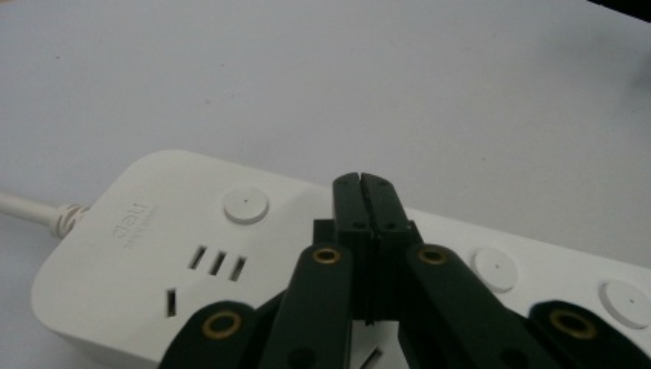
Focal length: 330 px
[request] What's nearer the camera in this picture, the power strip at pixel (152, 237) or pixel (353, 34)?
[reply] power strip at pixel (152, 237)
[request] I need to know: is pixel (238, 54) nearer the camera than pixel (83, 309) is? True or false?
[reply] false
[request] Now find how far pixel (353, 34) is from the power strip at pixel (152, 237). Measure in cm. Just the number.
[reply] 21.6
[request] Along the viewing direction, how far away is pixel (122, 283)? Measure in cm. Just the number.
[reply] 9.1
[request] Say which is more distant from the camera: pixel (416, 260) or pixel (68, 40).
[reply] pixel (68, 40)
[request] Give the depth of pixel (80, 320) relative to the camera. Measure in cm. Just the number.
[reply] 8.4
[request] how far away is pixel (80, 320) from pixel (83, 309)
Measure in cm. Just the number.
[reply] 0.3
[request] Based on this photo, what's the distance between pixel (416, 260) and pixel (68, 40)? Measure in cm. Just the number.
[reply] 25.5
